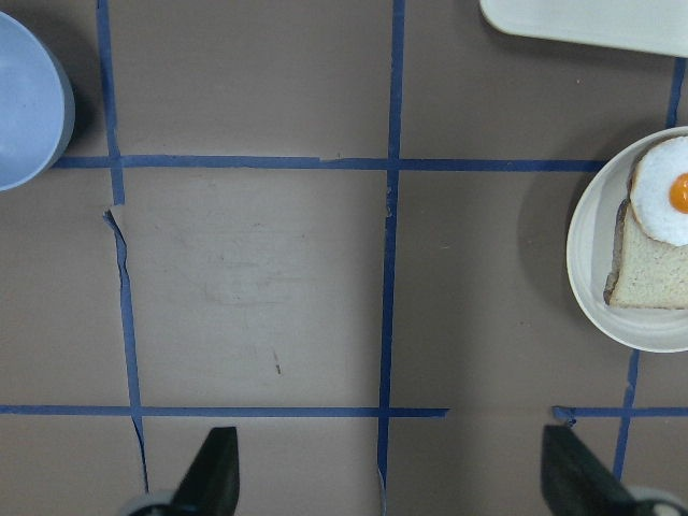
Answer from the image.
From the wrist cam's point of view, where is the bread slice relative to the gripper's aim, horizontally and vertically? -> Shift it 25.3 cm right and 1.1 cm up.
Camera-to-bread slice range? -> Looks like 44.1 cm.
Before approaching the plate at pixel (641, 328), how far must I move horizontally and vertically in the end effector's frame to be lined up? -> Go 25.7 cm right and 4.0 cm down.
